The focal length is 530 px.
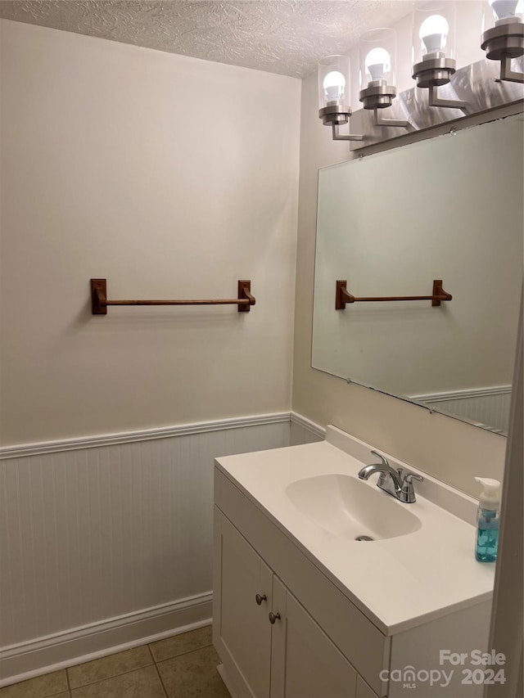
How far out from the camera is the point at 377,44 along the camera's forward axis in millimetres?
1523

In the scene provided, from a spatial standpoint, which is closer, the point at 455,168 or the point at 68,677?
the point at 455,168

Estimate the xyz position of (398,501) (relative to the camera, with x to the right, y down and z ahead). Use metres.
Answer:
(0.39, 0.43, 1.52)

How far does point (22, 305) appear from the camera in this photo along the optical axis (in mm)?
1772

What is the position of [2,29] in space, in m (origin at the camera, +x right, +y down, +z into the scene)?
(-0.80, -0.98, 1.63)

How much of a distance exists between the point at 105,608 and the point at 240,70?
2104mm

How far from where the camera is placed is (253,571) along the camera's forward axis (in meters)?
1.54

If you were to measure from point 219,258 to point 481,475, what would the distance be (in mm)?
1197

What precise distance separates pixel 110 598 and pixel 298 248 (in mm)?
1568

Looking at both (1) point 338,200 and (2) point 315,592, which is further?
(1) point 338,200

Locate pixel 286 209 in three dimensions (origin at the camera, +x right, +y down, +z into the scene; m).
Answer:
(0.10, -0.57, 2.15)

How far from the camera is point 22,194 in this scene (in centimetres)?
173

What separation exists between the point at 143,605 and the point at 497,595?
1902mm

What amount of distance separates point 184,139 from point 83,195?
42 cm

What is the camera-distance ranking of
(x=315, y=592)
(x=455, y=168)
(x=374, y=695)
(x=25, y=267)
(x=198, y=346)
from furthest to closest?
(x=198, y=346)
(x=25, y=267)
(x=455, y=168)
(x=315, y=592)
(x=374, y=695)

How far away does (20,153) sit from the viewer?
67.3 inches

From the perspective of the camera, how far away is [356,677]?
1092 millimetres

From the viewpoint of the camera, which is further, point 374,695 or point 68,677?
point 68,677

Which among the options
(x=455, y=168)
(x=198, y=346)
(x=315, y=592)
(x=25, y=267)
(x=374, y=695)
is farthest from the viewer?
(x=198, y=346)

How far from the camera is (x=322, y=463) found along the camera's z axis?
1780 millimetres

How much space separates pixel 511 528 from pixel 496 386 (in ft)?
2.98

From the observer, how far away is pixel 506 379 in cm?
133

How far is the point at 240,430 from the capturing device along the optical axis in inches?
87.3
